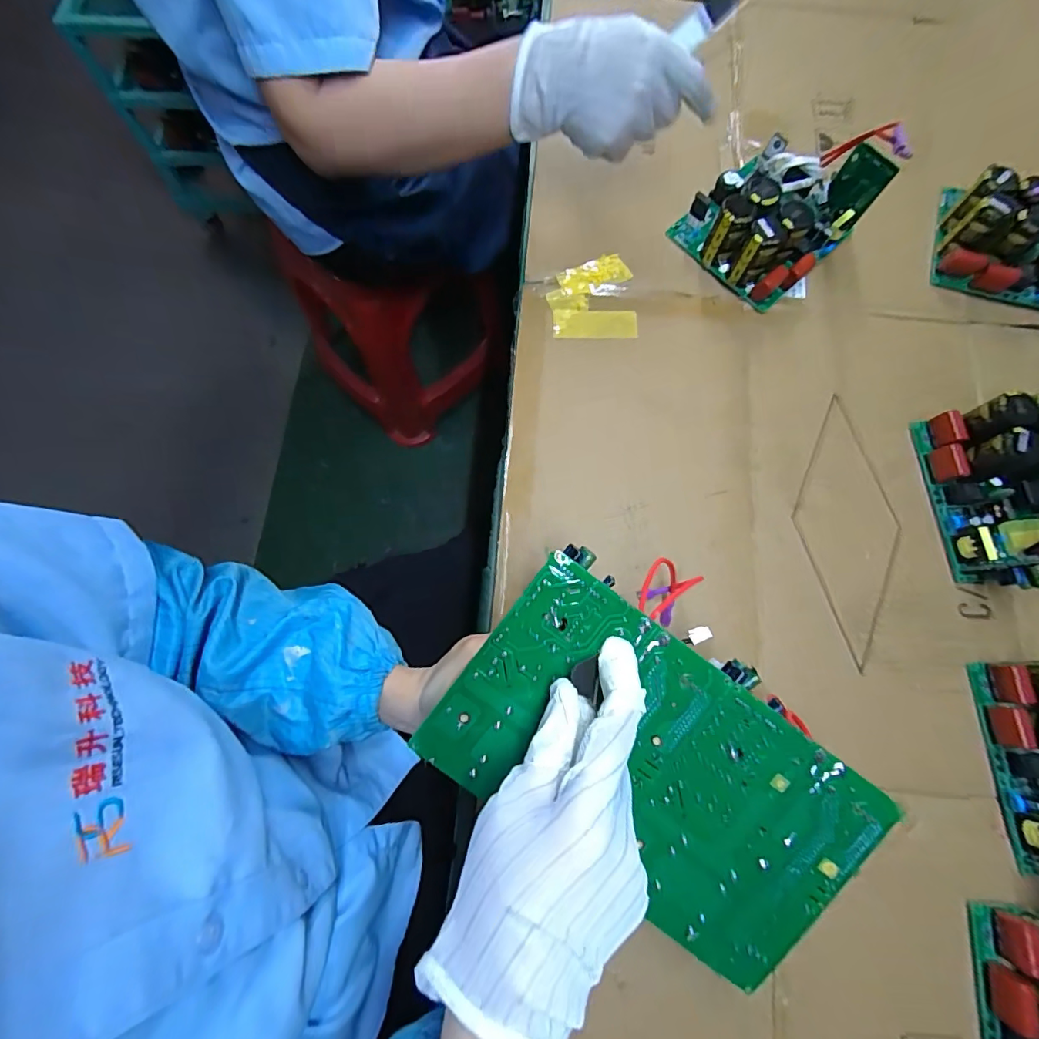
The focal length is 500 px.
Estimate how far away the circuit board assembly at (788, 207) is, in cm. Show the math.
Opposite edges: (897, 122), (738, 299)
True size ≈ 21.2 cm
Apparent size = √((897 - 738)² + (299 - 122)²) = 238 px
Depth = focal length · true size / apparent size = 500 · 21.2 / 238 = 44.5 cm
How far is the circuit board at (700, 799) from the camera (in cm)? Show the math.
Opposite edges: (488, 639), (836, 898)
True size ≈ 25.9 cm
Apparent size = √((836 - 488)² + (898 - 639)²) = 434 px
Depth = focal length · true size / apparent size = 500 · 25.9 / 434 = 29.8 cm
